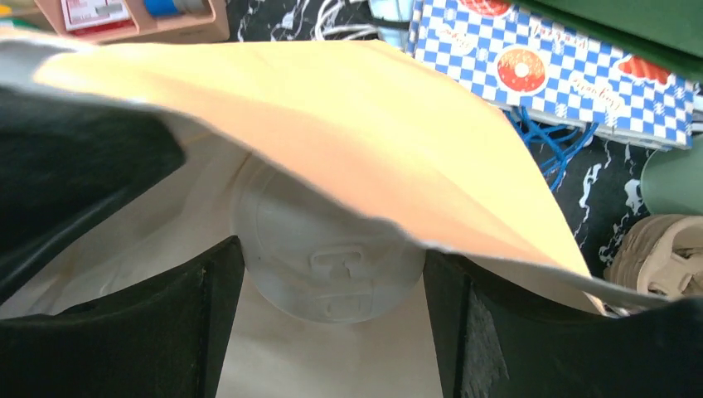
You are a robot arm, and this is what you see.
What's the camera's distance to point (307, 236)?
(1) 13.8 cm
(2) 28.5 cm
(1)

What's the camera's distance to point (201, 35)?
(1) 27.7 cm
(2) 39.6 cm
(2)

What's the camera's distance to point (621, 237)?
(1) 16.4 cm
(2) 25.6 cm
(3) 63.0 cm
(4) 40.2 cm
(4)

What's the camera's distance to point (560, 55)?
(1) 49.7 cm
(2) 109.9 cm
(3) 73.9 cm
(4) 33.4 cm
(4)

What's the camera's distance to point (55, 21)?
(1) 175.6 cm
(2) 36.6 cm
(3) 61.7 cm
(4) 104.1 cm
(2)

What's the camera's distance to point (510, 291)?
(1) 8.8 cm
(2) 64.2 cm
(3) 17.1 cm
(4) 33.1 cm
(1)

